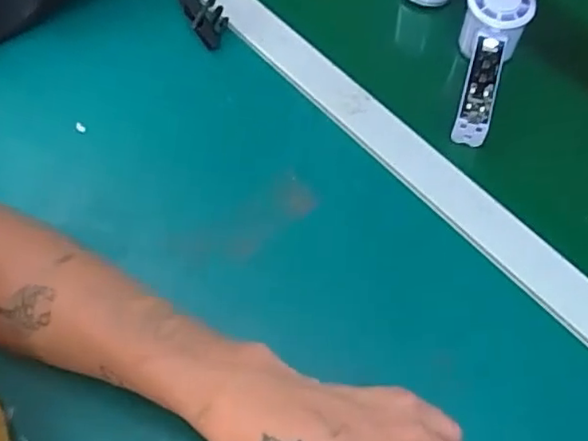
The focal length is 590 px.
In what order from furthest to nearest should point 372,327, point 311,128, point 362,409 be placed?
point 311,128
point 372,327
point 362,409

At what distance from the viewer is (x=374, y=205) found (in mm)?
444

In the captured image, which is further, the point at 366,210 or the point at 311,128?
the point at 311,128

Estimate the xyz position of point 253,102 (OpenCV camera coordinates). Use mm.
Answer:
(-35, -105, 527)

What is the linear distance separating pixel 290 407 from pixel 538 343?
0.674ft

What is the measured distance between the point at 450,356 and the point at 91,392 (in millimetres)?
247

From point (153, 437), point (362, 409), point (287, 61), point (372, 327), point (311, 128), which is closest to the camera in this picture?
point (362, 409)

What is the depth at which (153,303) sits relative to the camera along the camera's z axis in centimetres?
33.7

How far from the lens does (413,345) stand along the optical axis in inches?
16.68

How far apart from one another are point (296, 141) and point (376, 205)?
9.2cm

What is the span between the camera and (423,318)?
423mm

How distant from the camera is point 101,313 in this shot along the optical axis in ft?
1.091

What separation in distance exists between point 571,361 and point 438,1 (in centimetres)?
36.2

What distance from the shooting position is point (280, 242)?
0.440 metres

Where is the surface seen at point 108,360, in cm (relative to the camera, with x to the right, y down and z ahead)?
(-9.9, 7.5, 32.5)

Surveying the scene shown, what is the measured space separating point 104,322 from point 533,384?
0.287m

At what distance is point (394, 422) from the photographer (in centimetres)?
30.0

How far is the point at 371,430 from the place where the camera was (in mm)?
291

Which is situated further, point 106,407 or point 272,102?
point 272,102

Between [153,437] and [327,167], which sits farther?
[327,167]

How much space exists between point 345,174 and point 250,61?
0.162 metres

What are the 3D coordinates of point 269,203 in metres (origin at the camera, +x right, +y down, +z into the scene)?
(-0.018, -0.013, 0.459)

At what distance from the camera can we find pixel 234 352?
309 millimetres
